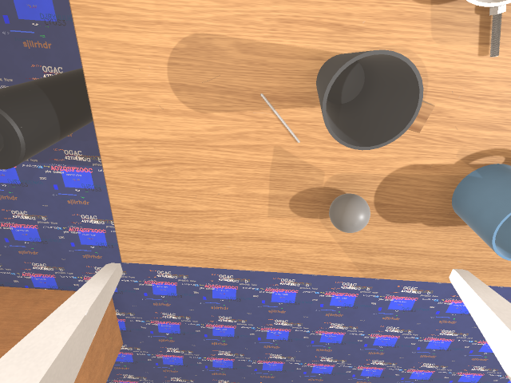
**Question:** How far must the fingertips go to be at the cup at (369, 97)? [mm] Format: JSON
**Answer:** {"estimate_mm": 279}

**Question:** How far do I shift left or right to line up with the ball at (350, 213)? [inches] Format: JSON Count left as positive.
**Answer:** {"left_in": -4.1}

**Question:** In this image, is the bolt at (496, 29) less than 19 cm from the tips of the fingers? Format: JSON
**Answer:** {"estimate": false}

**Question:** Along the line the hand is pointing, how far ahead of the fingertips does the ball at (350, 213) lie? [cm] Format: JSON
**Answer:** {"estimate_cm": 23.7}

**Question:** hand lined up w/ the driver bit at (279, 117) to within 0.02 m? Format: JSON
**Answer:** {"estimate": false}

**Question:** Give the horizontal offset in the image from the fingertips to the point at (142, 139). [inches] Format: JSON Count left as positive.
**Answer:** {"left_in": 6.1}

